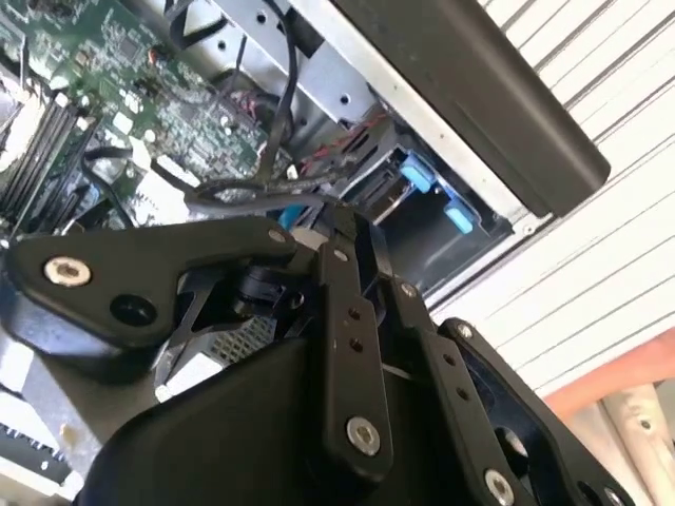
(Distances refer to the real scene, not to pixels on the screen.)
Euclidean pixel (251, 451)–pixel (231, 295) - 4.9 cm.
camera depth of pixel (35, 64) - 31.7 cm.
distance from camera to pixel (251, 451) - 6.1 cm.
